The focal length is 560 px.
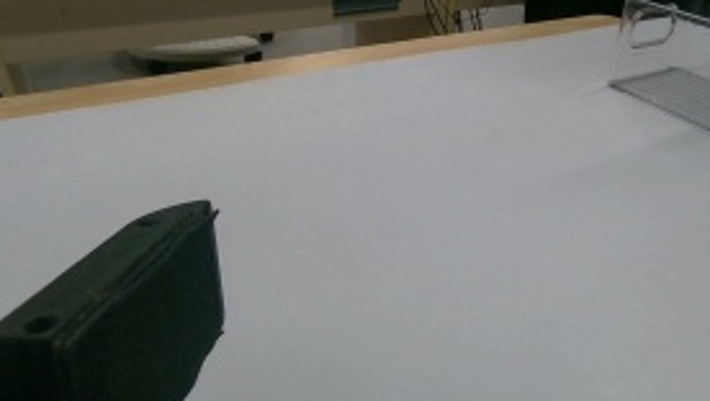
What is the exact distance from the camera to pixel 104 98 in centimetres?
45.3

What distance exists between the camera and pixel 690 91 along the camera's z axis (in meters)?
0.41

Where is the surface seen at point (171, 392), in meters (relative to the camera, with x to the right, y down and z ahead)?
(-0.025, 0.026, 0.080)

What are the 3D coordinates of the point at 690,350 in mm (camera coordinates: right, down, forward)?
(130, 59, 203)

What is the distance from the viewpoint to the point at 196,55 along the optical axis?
1.98 metres

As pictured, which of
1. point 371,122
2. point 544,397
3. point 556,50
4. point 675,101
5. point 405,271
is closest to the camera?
point 544,397

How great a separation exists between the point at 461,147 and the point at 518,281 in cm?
12.5

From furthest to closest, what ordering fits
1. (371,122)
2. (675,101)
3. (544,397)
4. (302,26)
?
(302,26) → (675,101) → (371,122) → (544,397)

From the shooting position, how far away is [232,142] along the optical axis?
1.146 ft

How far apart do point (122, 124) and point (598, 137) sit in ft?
1.01

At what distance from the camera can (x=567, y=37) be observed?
55.1 centimetres

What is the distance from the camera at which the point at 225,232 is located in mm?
272

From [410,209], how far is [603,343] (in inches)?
4.57

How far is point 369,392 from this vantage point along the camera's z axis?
19.4 centimetres

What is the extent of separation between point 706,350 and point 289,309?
0.16 metres

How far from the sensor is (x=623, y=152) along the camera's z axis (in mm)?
340

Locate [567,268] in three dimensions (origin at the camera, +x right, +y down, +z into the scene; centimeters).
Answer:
(9.7, 3.1, 24.6)

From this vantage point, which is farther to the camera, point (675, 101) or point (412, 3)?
point (412, 3)

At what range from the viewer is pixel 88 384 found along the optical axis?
0.06m

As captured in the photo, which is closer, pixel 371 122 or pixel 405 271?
pixel 405 271

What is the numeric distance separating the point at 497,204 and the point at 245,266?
0.13 metres

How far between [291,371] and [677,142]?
29.9 centimetres

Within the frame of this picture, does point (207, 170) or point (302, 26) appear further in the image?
point (302, 26)
